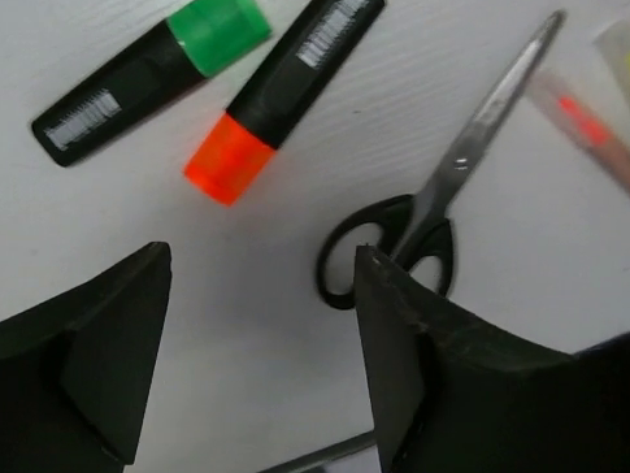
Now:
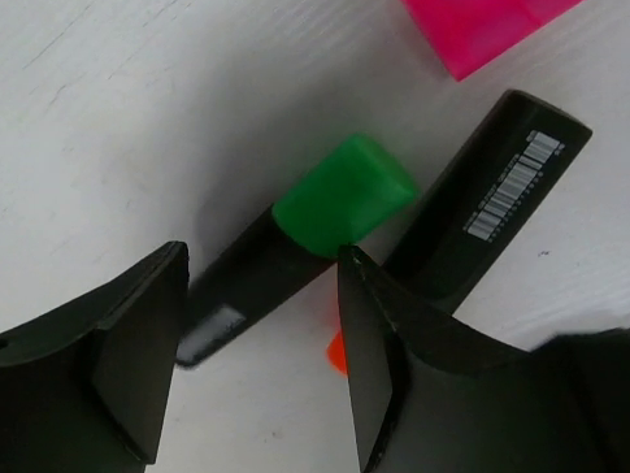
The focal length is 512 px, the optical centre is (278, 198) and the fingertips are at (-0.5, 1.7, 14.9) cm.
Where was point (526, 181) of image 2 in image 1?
[342, 24]
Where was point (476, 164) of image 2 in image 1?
[311, 11]
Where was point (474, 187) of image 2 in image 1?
[307, 26]
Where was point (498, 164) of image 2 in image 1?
[324, 9]
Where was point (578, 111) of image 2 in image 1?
out of view
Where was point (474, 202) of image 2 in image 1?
[305, 34]
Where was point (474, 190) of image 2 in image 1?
[307, 27]
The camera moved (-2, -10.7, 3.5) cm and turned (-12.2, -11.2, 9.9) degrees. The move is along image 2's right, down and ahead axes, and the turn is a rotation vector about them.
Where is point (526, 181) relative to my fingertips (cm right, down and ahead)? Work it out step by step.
Match in image 1: (342, 24)
Lens distortion: small
With the camera's turn undone = (342, 24) rotated by (12.2, 11.2, -9.9) degrees = (414, -139)
Parallax in y = -139 - 181 = -320 px
Pixels from centre = -139 - 198 = -337 px
Depth = (focal length × move down - pixels from centre × move ahead) / parallax = (512 × (-10.7) - (-337) × 3.5) / (-320) = (-5478.4 - (-1179.5)) / (-320) = -4298.9 / (-320) = 13.4 cm
Right of the camera = (x - centre x) × depth / focal length = (526 - 278) × 13.4 / 512 = 6.5 cm
Down from the camera = (y - centre y) × depth / focal length = (181 - 198) × 13.4 / 512 = -0.4 cm
Offset = (right, down, depth) - fingertips = (6.5, -0.4, 13.4) - (-0.5, 1.7, 14.9) = (7.0, -2.1, -1.5) cm
Is that point where the fingertips would close? no
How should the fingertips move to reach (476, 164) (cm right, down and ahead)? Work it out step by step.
Match in image 1: (311, 11)
Lens distortion: small
With the camera's turn undone = (311, 11) rotated by (12.2, 11.2, -9.9) degrees = (375, -145)
Parallax in y = -145 - 164 = -309 px
Pixels from centre = -145 - 198 = -343 px
Depth = (focal length × move down - pixels from centre × move ahead) / parallax = (512 × (-10.7) - (-343) × 3.5) / (-309) = (-5478.4 - (-1200.5)) / (-309) = -4277.9 / (-309) = 13.8 cm
Right of the camera = (x - centre x) × depth / focal length = (476 - 278) × 13.8 / 512 = 5.3 cm
Down from the camera = (y - centre y) × depth / focal length = (164 - 198) × 13.8 / 512 = -0.9 cm
Offset = (right, down, depth) - fingertips = (5.3, -0.9, 13.8) - (-0.5, 1.7, 14.9) = (5.8, -2.6, -1.1) cm
Is that point where the fingertips would close? no
